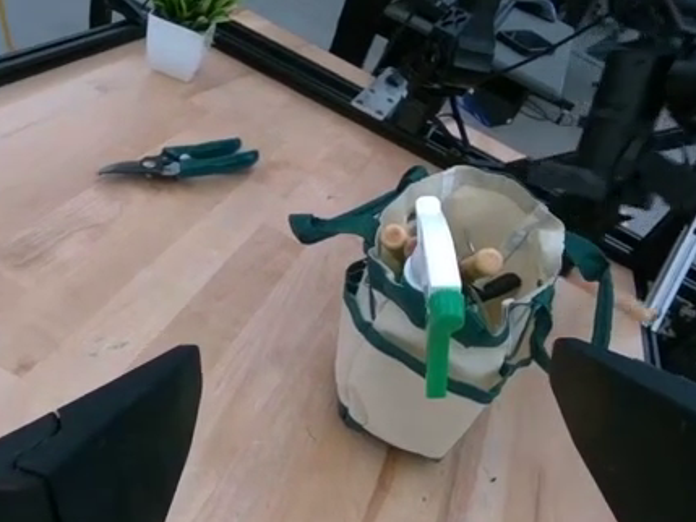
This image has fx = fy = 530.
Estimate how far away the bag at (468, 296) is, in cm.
39.8
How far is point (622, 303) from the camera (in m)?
0.637
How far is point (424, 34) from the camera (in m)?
0.956
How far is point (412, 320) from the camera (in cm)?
29.4
